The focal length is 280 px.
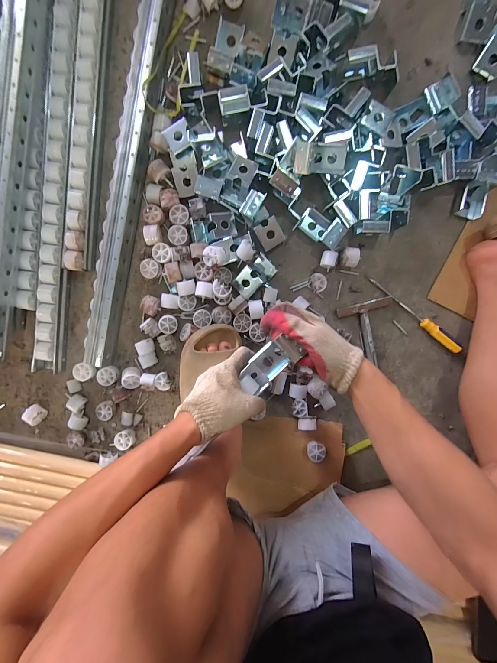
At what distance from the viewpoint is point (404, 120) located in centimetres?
52.5

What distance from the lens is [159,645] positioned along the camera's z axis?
6.47 inches

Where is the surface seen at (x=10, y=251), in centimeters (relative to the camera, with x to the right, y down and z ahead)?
(-41.1, -13.9, 49.0)

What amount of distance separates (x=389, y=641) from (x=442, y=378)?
419 mm

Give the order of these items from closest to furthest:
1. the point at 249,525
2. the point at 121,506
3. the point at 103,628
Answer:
the point at 103,628 → the point at 121,506 → the point at 249,525

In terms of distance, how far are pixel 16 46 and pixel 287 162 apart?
453 millimetres

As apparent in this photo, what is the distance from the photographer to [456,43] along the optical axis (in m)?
0.512

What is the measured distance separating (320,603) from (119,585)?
0.281 metres

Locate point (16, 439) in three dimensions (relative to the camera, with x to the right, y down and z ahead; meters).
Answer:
(-0.476, 0.220, 0.582)

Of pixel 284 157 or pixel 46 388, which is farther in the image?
pixel 46 388

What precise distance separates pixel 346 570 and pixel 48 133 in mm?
847

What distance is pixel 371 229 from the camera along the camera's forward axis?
50.7cm

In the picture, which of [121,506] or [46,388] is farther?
[46,388]

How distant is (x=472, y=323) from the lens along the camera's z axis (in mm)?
535

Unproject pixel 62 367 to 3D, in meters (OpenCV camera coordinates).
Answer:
(-0.370, 0.071, 0.567)

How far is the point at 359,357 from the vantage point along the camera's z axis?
34.9 centimetres

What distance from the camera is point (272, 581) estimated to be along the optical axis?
0.373m

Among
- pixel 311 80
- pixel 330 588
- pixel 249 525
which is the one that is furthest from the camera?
pixel 311 80

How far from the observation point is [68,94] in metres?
0.489

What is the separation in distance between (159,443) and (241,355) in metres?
0.161

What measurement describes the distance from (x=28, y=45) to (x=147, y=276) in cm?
39.0

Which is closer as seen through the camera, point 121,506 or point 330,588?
point 121,506

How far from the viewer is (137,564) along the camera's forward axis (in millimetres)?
200
